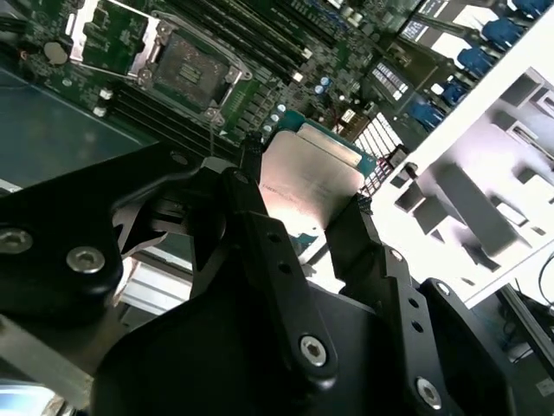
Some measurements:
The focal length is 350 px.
measured depth of the silver cpu seen at 312,178 (millimetres): 144
pixel 148,166 camera distance (millimetres): 96
pixel 196,304 z distance from camera (millimetres): 70
pixel 467,246 vs pixel 233,214 closest: pixel 233,214
pixel 347,102 distance from viewpoint (millimetres): 341
depth reading for pixel 131,39 (millimetres): 314
